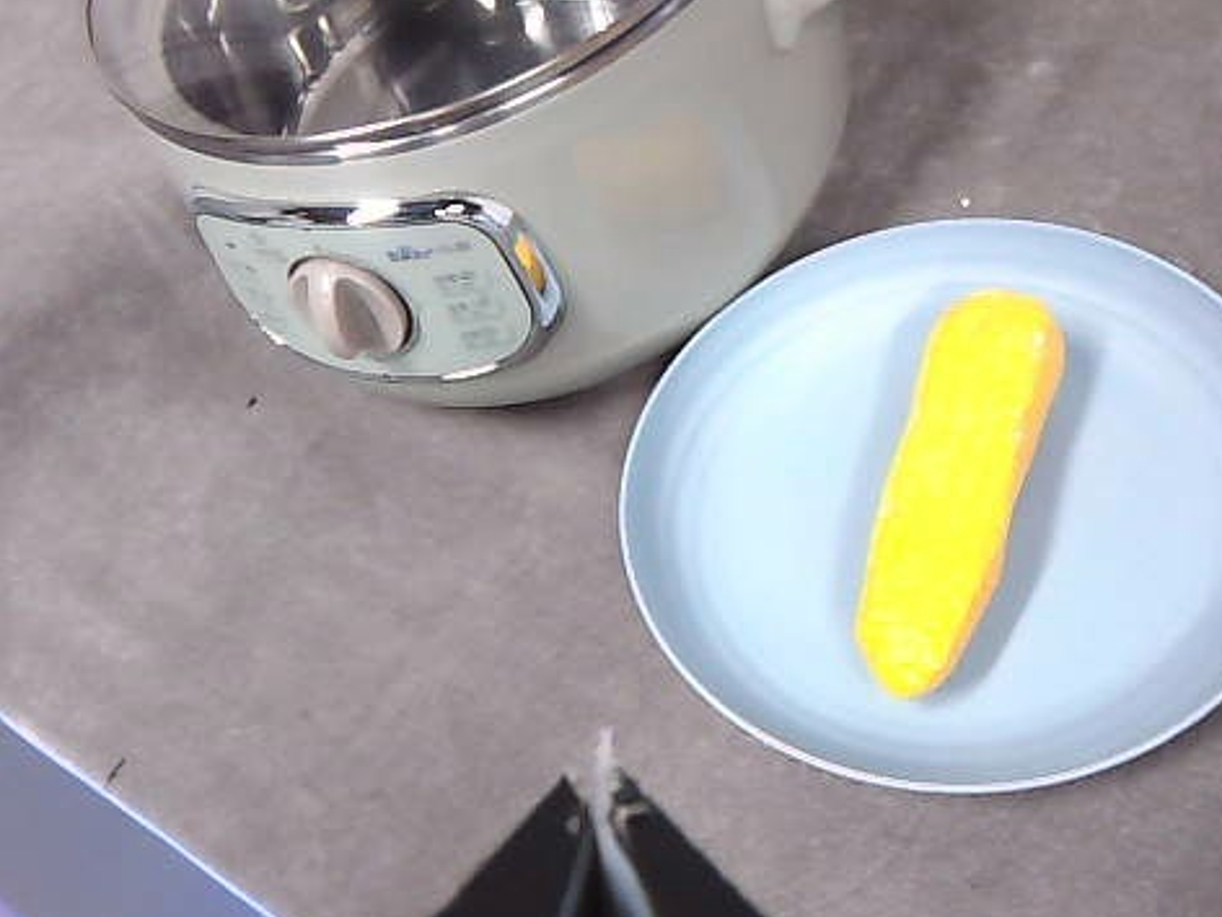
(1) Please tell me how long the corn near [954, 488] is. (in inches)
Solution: about 5.1 in
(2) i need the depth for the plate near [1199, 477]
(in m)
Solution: about 0.351 m
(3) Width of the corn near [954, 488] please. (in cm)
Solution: about 3.7 cm
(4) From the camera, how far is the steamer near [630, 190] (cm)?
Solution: about 34.9 cm
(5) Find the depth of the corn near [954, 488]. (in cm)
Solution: about 33.5 cm
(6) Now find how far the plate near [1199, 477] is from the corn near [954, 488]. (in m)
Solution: about 0.080 m
